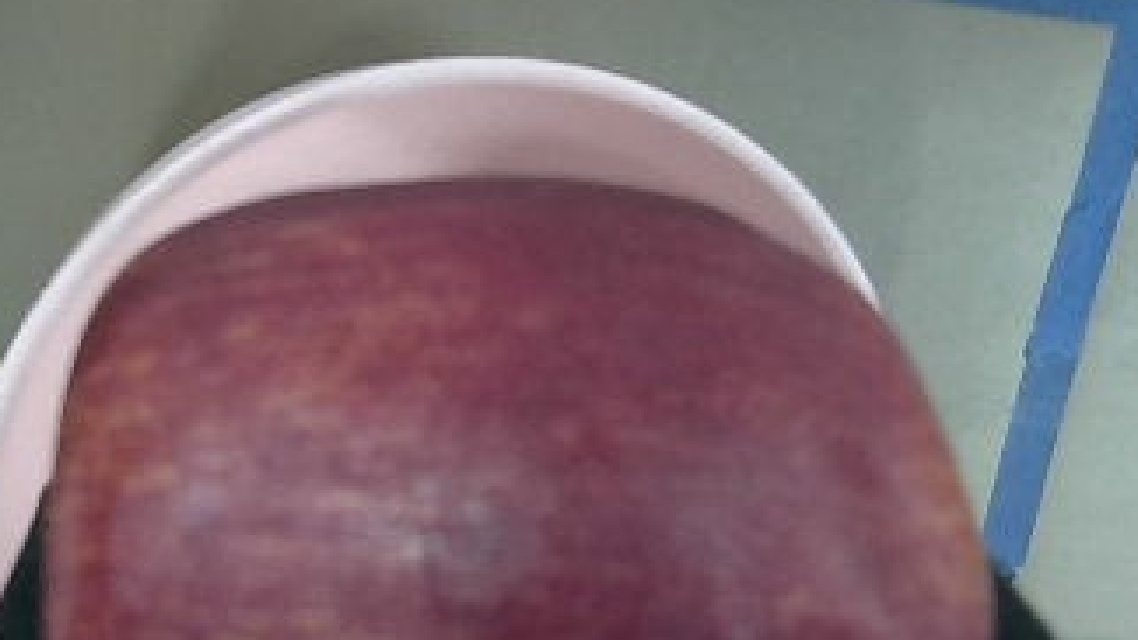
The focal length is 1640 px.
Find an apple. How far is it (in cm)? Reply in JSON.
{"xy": [523, 592], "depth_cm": 10.6}
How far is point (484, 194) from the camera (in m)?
0.133
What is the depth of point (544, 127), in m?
0.212
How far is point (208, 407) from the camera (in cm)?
11.8
